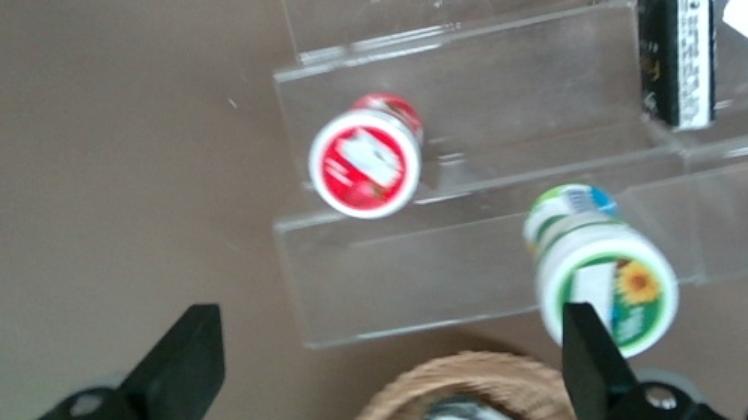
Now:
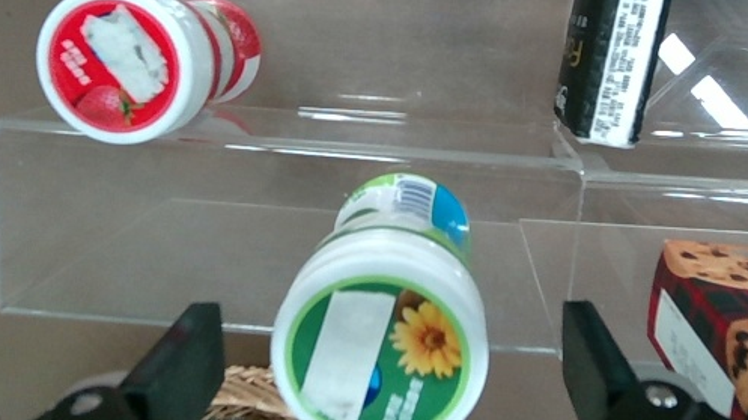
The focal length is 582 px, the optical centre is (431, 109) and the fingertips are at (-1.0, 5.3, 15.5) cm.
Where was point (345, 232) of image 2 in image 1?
[561, 234]
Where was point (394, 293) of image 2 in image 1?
[611, 261]
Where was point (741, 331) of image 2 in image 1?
out of view
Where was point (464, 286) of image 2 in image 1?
[650, 246]
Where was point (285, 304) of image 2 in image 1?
[545, 285]
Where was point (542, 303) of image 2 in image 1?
[677, 247]
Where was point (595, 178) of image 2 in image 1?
[693, 153]
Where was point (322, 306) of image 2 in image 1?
[569, 280]
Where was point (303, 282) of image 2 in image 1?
[554, 270]
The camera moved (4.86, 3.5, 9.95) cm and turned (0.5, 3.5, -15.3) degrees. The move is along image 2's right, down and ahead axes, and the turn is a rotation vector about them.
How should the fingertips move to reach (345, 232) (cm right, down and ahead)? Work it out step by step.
In image 1: (561, 234)
Lens distortion: small
Without the rotation = (561, 234) rotated by (-0.5, -3.5, 15.3) degrees = (487, 263)
Disparity in x = 487 - 345 = 142 px
Pixels from centre = 487 - 431 = 56 px
Depth = (focal length * move right - pixels from centre * move ahead) / disparity = (582 * 4.86 - 56 * 9.95) / 142 = (2828.52 - 557.2) / 142 = 2271.32 / 142 = 16.0 cm
Right of the camera = (x - centre x) * depth / focal length = (345 - 431) * 16.0 / 582 = -2.4 cm
Down from the camera = (y - centre y) * depth / focal length = (232 - 109) * 16.0 / 582 = 3.4 cm
From the fingertips = (right, down, depth) - fingertips = (-2.4, 3.4, 16.0) - (-1.0, 5.3, 15.5) = (-1.4, -1.9, 0.5) cm
Would the fingertips close on that exact spot? no
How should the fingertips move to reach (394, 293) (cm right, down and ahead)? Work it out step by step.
In image 1: (611, 261)
Lens distortion: small
Without the rotation = (611, 261) rotated by (-0.5, -3.5, 15.3) degrees = (527, 301)
Disparity in x = 527 - 394 = 133 px
Pixels from centre = 527 - 431 = 96 px
Depth = (focal length * move right - pixels from centre * move ahead) / disparity = (582 * 4.86 - 96 * 9.95) / 133 = (2828.52 - 955.2) / 133 = 1873.32 / 133 = 14.1 cm
Right of the camera = (x - centre x) * depth / focal length = (394 - 431) * 14.1 / 582 = -0.9 cm
Down from the camera = (y - centre y) * depth / focal length = (293 - 109) * 14.1 / 582 = 4.5 cm
From the fingertips = (right, down, depth) - fingertips = (-0.9, 4.5, 14.1) - (-1.0, 5.3, 15.5) = (0.1, -0.8, -1.4) cm
Would the fingertips close on that exact spot? maybe
